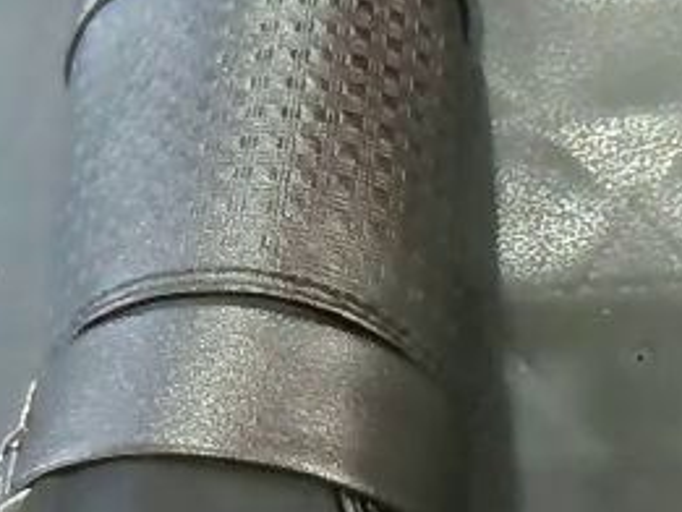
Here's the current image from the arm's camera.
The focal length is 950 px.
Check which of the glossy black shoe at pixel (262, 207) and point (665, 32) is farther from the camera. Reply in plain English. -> I'd go with point (665, 32).
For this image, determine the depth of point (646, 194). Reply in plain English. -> Its depth is about 18.7 centimetres.
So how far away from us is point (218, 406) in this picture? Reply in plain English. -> Roughly 11.9 centimetres.
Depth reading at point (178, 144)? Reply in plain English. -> 14.7 centimetres or so.
